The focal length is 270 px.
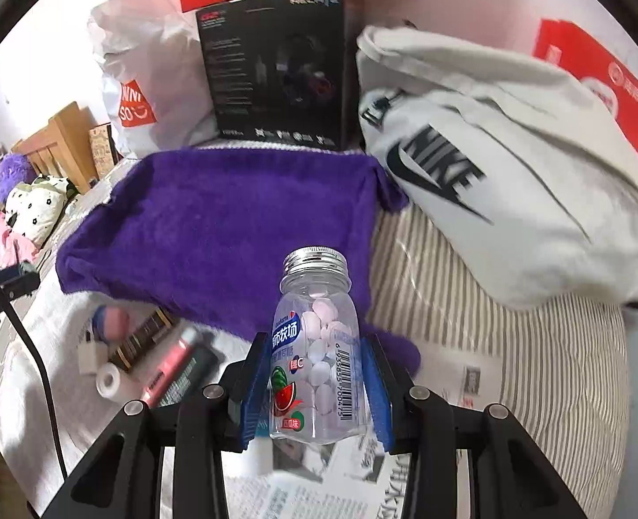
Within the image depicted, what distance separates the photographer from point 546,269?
0.152 metres

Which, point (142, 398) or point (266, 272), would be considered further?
point (266, 272)

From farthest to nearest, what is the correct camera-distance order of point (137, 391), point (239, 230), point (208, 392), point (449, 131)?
point (239, 230)
point (449, 131)
point (137, 391)
point (208, 392)

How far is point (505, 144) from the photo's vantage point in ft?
0.536

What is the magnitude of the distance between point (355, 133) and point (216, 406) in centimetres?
38.3

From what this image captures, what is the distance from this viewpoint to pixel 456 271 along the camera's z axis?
0.240 m

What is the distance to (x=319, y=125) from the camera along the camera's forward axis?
1.119 feet

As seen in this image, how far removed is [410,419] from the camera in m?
0.064

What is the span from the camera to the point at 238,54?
276mm

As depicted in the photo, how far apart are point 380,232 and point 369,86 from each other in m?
0.188

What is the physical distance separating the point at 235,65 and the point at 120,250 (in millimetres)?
287

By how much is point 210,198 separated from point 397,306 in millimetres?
244

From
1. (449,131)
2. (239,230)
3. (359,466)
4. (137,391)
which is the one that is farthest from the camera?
(239,230)

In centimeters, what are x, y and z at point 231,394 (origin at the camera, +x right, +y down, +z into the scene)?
(-2.6, 4.0, 7.0)

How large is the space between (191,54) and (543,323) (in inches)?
22.07

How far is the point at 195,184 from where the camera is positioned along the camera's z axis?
1.069ft

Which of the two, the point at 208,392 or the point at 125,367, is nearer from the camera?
the point at 208,392

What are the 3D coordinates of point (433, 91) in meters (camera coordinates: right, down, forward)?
(0.120, -0.177, 0.227)

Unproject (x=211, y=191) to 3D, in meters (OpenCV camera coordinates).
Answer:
(-0.134, -0.087, 0.313)

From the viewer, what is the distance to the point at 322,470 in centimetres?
14.2

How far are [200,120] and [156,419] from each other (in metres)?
0.442

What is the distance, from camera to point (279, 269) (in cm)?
23.8

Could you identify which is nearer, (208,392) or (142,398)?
(208,392)
